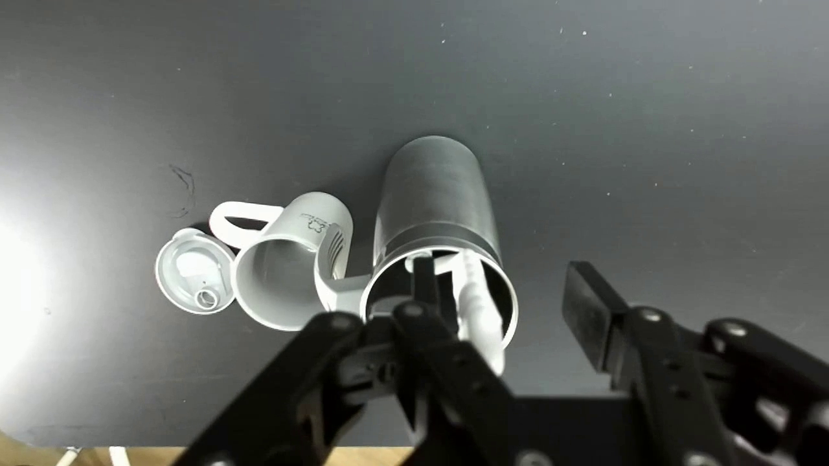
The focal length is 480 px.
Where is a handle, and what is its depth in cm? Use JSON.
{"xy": [237, 237], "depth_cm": 37.9}
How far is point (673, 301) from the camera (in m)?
0.522
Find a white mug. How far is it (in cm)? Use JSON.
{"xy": [272, 274], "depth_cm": 42.3}
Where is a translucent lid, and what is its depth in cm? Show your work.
Position in the image: (194, 259)
Edge pixels: (193, 228), (195, 313)
Span in pixels = √((195 − 193)² + (313 − 228)²) = 85 px
Actual span ≈ 9.3 cm
Distance from the camera = focal length × actual span / span in pixels = 480 × 9.3 / 85 = 52.5 cm
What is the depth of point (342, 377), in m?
0.110
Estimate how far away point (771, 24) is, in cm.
40.6
